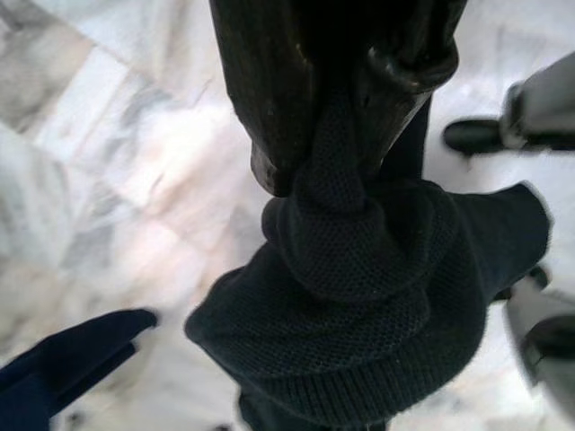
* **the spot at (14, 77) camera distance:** 92 centimetres.
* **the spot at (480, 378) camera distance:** 74 centimetres.
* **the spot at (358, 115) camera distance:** 6 centimetres.
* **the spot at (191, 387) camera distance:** 90 centimetres.
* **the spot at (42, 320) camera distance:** 98 centimetres.
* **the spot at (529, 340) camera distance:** 40 centimetres.
